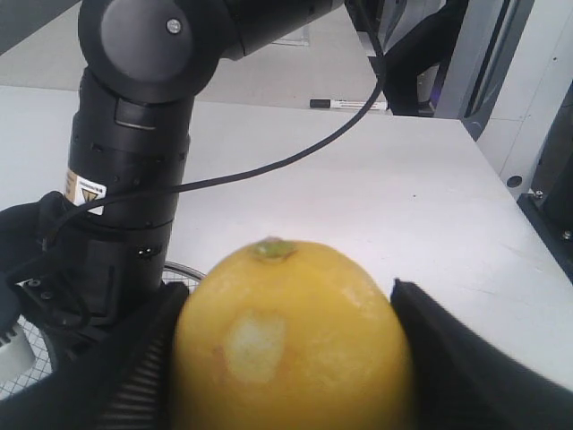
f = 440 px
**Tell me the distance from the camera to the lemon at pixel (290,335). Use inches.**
3.2 inches.

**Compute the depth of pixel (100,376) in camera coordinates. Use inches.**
2.9 inches.

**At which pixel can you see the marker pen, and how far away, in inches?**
(347,106), 29.6 inches

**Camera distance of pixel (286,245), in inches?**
4.0 inches.

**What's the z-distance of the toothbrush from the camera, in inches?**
Not visible.

